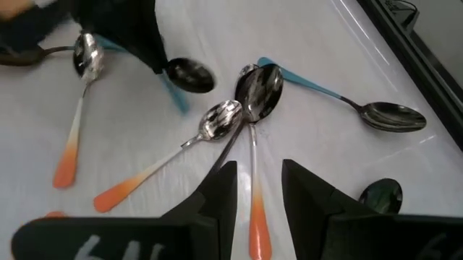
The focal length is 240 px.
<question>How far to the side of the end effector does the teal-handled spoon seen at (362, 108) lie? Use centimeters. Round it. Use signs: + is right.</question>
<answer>14</answer>
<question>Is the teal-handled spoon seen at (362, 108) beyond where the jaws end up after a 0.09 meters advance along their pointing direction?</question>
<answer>yes</answer>
